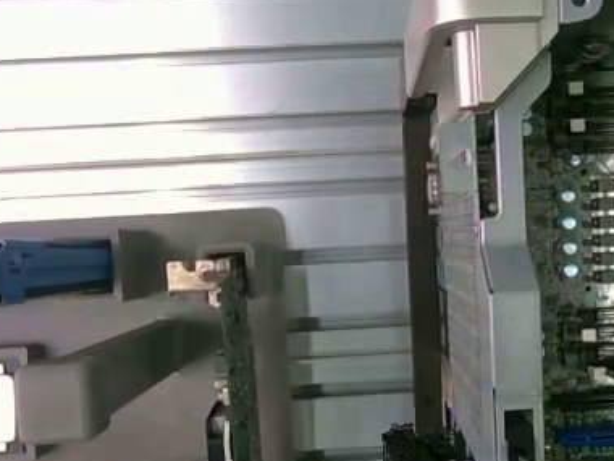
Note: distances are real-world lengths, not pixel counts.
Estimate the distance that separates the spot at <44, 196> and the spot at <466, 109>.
274mm

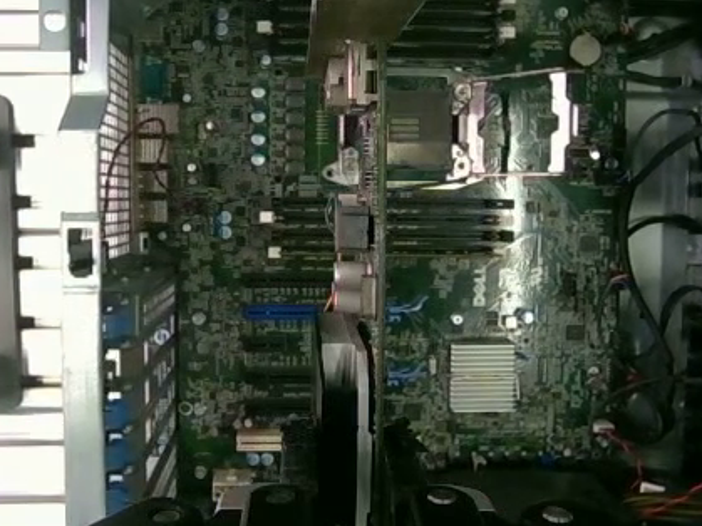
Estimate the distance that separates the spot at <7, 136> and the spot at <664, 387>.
445mm

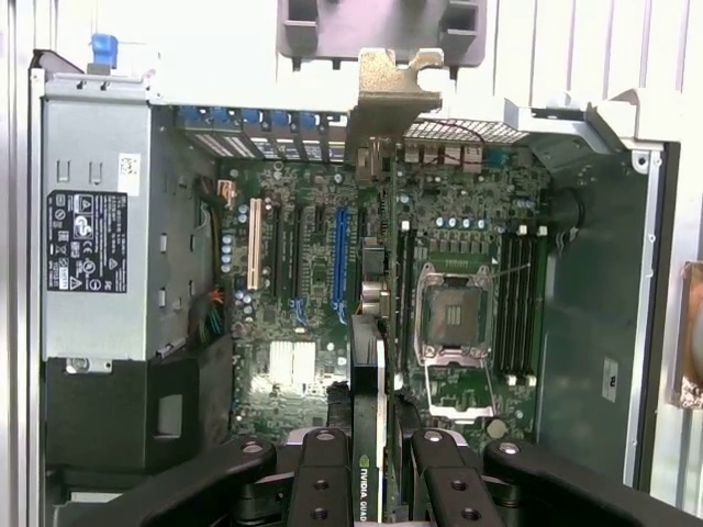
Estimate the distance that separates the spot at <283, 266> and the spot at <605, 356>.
283mm

